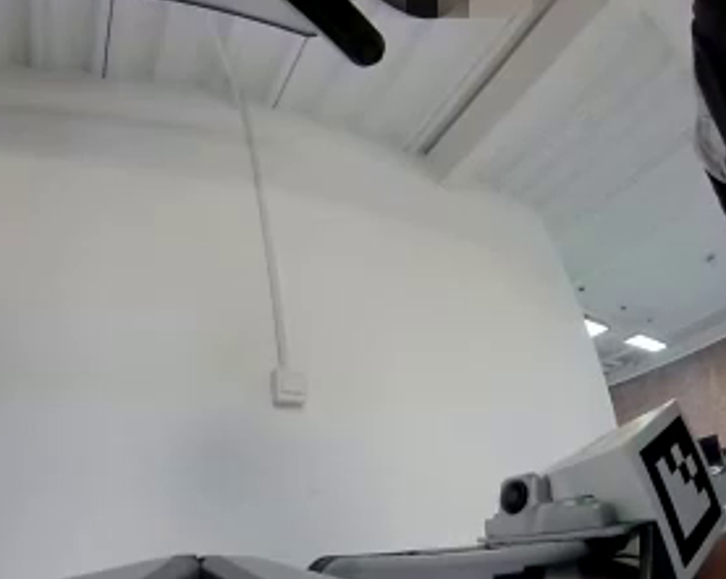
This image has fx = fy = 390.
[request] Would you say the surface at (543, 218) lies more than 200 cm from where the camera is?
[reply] yep
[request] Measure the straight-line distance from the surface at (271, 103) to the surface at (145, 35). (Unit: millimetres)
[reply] Approximately 642 mm.
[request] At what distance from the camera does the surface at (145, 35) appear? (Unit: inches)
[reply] Approximately 52.3 in.
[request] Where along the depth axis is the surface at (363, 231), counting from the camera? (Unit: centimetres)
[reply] The camera is 165.2 cm from the surface at (363, 231).
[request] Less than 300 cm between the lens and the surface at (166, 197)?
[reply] yep
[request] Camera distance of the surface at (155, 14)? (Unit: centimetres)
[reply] 128.0 cm, roughly.
